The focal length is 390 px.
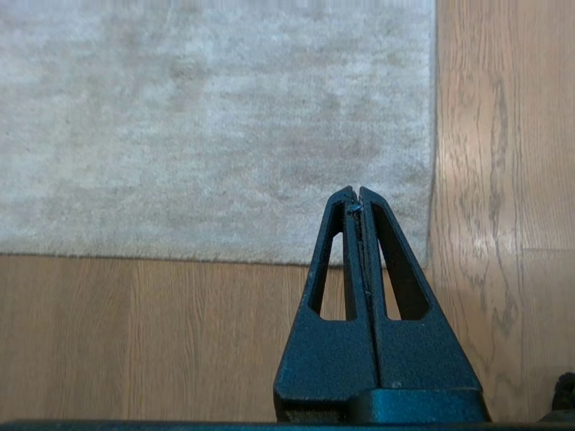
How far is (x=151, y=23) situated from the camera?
2.410 ft

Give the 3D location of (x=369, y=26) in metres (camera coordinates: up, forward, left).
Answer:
(0.332, 0.670, -0.145)

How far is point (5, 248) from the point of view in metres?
0.729

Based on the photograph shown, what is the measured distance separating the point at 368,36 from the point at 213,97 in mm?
291

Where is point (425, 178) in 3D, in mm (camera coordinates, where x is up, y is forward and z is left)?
(61, 617, -226)

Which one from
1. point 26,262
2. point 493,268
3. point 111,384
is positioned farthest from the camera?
point 26,262

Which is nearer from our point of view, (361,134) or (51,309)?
(361,134)

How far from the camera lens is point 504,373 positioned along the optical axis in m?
0.572

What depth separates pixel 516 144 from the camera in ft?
2.013

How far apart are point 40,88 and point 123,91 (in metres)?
0.159

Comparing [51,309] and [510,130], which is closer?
[510,130]

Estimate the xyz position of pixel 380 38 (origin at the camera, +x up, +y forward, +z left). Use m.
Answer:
(0.308, 0.664, -0.163)

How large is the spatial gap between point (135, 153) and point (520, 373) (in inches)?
29.10

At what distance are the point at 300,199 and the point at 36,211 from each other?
0.471 m

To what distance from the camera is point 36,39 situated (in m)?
0.763

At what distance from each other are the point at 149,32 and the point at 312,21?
0.298 m

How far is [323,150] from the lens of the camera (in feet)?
2.145

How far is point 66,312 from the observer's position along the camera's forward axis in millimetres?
703

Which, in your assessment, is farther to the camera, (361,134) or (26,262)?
(26,262)

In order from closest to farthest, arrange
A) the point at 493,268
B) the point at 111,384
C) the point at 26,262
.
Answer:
the point at 493,268
the point at 111,384
the point at 26,262

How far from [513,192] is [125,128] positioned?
678 mm

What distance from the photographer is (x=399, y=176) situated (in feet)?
2.043

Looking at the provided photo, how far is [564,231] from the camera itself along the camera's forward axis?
584mm
